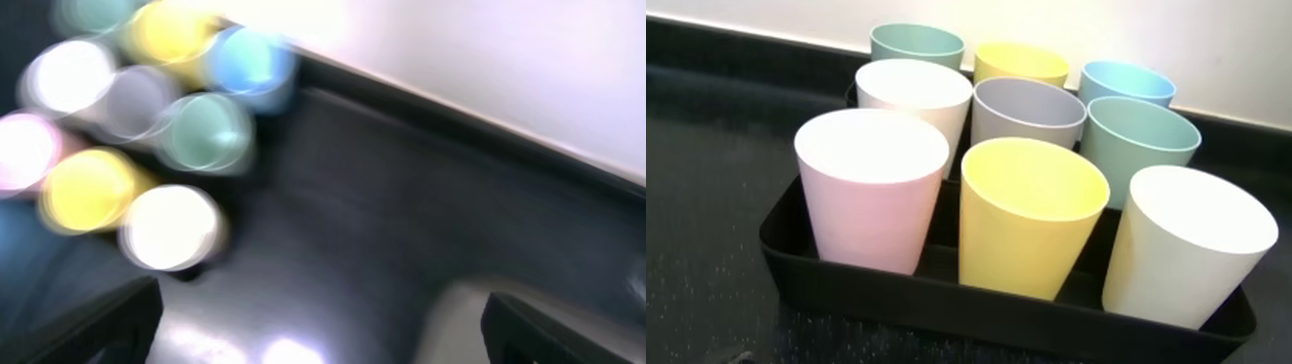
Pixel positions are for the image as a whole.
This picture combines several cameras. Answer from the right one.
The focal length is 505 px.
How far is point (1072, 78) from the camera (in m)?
0.468
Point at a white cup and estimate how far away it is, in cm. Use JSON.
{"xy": [1187, 245], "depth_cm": 23.1}
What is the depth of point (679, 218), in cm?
32.1
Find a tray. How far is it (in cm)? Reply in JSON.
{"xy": [997, 322], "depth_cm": 26.6}
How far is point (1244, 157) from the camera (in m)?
0.484
